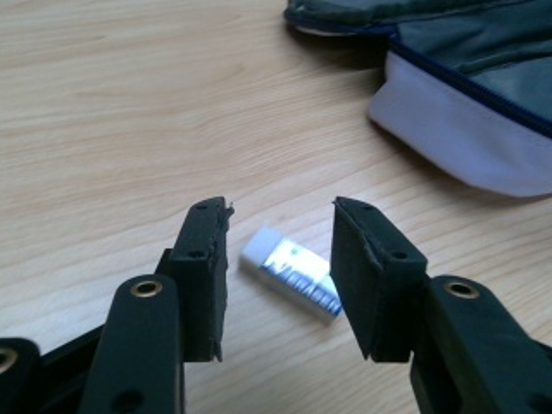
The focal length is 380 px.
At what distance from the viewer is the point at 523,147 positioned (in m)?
0.154

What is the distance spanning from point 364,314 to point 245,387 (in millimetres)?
63

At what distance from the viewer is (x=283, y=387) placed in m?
0.126

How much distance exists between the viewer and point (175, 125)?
19.5cm

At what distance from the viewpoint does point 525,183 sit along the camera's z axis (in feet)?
0.529

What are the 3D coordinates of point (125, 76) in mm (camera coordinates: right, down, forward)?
(-89, -77, 214)

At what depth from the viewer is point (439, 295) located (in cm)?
6.9

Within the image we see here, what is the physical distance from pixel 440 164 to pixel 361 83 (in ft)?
0.287

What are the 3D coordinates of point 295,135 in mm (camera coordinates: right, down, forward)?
(10, -38, 202)

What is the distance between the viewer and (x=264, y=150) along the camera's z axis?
0.630 ft

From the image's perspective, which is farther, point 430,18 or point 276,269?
point 430,18

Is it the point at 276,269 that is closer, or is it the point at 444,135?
the point at 276,269

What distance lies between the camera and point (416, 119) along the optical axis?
18.2 cm

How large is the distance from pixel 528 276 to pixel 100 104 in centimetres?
22.2

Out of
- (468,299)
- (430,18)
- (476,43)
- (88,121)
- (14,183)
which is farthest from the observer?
(476,43)

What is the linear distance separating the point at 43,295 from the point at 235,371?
7.6 cm

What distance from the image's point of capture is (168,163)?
7.01 inches

